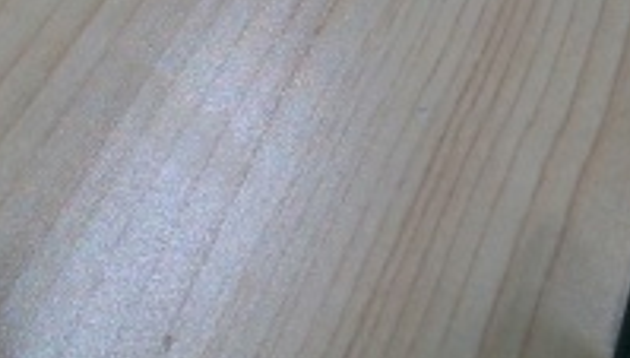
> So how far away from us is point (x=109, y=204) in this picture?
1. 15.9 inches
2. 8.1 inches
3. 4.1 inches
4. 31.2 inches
3. 4.1 inches
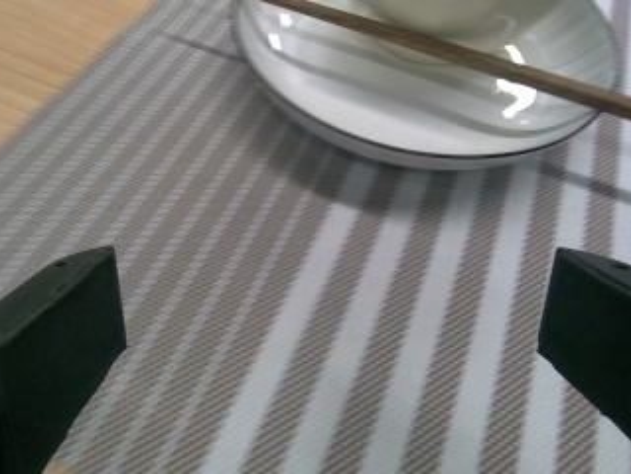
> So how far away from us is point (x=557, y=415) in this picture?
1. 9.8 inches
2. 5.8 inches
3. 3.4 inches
2. 5.8 inches
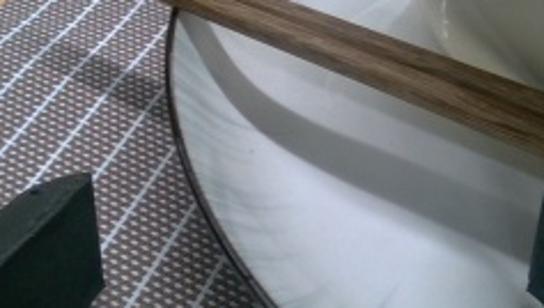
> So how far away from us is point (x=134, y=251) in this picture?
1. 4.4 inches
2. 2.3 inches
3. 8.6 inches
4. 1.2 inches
1. 4.4 inches
